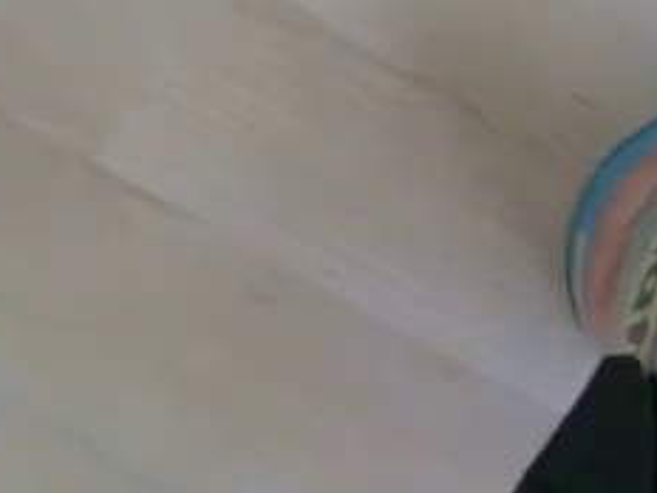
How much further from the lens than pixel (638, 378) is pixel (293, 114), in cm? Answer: 8.3 cm
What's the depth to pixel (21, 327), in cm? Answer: 19.5 cm
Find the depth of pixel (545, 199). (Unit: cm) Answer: 17.3 cm
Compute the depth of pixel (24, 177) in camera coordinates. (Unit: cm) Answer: 18.8 cm
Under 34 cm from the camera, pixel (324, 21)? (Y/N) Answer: Y
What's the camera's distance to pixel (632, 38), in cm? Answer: 16.4 cm
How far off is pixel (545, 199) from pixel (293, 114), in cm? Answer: 5.0 cm
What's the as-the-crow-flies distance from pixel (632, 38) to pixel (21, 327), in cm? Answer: 12.9 cm
